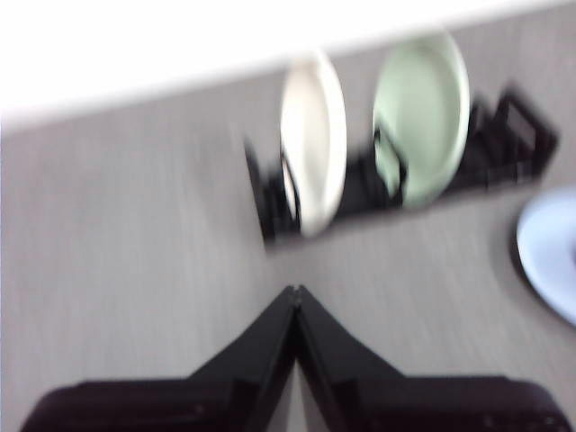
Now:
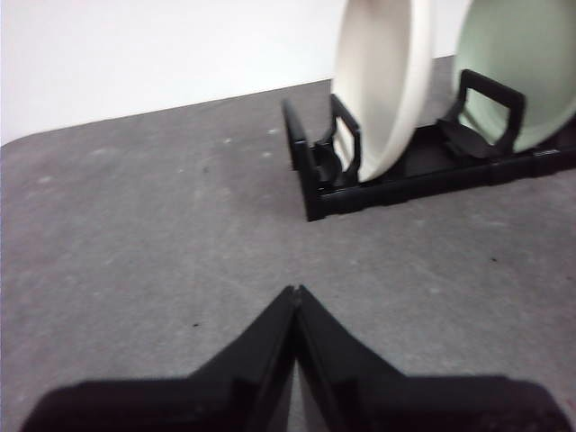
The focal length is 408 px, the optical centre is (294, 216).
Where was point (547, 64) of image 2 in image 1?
[427, 140]
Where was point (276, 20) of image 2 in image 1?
[229, 22]
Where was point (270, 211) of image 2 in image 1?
[239, 236]
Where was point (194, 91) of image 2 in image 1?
[158, 84]
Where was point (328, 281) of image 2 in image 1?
hidden
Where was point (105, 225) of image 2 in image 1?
[120, 248]
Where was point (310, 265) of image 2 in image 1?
[268, 287]
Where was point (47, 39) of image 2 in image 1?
[17, 50]
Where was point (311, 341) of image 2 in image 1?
on the gripper
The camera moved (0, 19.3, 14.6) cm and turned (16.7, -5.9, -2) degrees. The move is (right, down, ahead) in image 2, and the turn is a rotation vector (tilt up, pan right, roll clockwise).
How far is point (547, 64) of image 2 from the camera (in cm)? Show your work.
In image 1: (427, 140)
Lens distortion: small
Without the rotation = (427, 140) rotated by (-16.7, 5.9, 2) degrees = (474, 265)
Shift in y = 265 − 64 = 201 px
Pixels from centre = 265 − 216 = 49 px
Depth = (focal length × move down − pixels from centre × move ahead) ÷ shift = (408 × 19.3 − 49 × 14.6) ÷ 201 = (7874.4 − 715.4) ÷ 201 = 7159 ÷ 201 = 35.6 cm
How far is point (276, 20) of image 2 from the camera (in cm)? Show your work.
In image 1: (229, 22)
Lens distortion: small
Without the rotation = (229, 22) rotated by (-16.7, 5.9, 2) degrees = (280, 153)
Shift in y = 153 − 20 = 133 px
Pixels from centre = 153 − 216 = -63 px
Depth = (focal length × move down − pixels from centre × move ahead) ÷ shift = (408 × 19.3 − (-63) × 14.6) ÷ 133 = (7874.4 − (-919.8)) ÷ 133 = 8794.2 ÷ 133 = 66.1 cm
